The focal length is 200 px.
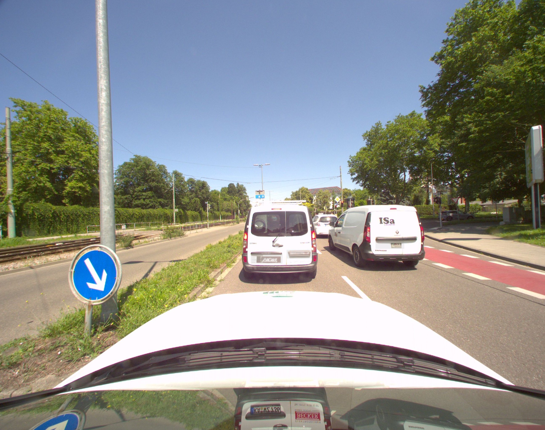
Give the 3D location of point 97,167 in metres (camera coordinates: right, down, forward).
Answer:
(-21.55, -5.56, 24.54)

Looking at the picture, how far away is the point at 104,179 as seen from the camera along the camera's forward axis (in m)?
32.0

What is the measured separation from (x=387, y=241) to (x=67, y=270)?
383 inches

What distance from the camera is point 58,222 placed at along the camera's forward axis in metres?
20.1

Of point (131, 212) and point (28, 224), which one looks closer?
point (28, 224)

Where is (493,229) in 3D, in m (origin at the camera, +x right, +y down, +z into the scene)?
(13.88, 1.02, 13.04)

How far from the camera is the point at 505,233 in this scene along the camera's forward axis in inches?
431

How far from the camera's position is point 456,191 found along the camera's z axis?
833 inches

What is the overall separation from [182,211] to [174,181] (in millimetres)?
6861

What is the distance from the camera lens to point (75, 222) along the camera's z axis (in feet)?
71.3

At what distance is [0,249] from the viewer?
11864mm

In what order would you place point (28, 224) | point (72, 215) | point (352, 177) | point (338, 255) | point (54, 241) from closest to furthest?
point (338, 255)
point (54, 241)
point (28, 224)
point (72, 215)
point (352, 177)

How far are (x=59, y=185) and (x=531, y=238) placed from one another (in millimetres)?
40797

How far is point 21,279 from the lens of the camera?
5.66 m

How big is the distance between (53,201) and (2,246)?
50.7 feet

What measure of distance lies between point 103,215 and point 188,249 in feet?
76.2

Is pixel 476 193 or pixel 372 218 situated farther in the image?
pixel 476 193

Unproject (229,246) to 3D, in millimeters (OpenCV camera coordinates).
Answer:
(-1965, 1352, 8544)

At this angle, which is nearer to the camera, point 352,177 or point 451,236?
point 451,236

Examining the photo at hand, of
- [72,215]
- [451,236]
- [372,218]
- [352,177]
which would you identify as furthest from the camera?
[352,177]

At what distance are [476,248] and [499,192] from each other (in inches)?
672

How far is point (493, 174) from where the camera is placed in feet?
51.6

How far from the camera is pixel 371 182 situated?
40.6m
